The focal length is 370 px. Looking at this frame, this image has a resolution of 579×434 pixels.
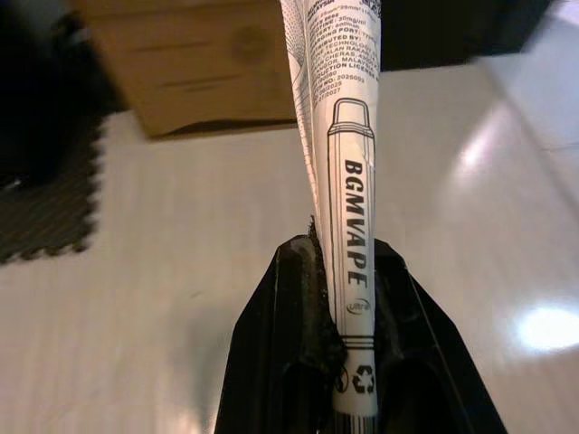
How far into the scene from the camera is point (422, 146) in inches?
34.86

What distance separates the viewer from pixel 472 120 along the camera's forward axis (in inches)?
36.31

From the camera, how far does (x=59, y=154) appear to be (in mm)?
872

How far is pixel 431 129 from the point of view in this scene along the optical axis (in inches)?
35.79

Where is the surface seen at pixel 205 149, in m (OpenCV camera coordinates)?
(-0.208, -0.153, 0.896)

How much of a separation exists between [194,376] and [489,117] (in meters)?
0.91

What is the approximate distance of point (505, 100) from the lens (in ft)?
3.14

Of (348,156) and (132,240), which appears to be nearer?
(348,156)

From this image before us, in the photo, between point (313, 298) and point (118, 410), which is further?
point (118, 410)

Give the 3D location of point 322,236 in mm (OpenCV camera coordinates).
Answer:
(6, 5, 67)

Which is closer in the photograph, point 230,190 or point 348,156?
point 348,156

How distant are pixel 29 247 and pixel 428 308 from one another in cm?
92.3

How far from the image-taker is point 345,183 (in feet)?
0.21

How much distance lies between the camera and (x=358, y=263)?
0.208 feet

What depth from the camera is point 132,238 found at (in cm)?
78.9

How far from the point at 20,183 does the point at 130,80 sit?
0.36 meters

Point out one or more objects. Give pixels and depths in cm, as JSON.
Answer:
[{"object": "flattened white package", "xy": [339, 118], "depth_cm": 6.9}]
